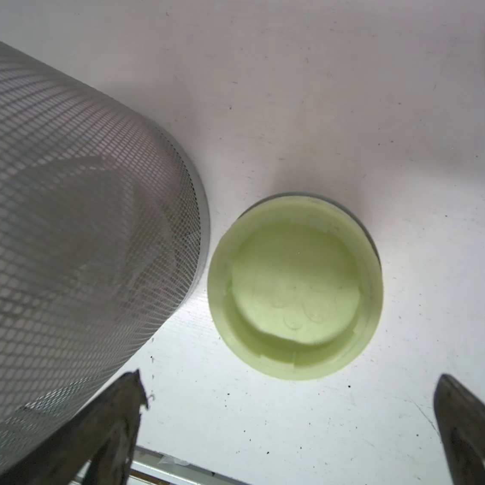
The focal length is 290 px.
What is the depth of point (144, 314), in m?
0.177
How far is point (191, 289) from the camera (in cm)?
24.3
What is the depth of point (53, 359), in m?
0.112
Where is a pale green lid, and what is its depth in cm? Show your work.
Pixel: (295, 273)
Endpoints: (208, 287), (382, 287)
Size in pixels = 382 - 208 = 174 px
Physical size: about 7.9 cm
Depth = focal length * physical size / size in pixels = 290 * 7.9 / 174 = 13.2 cm
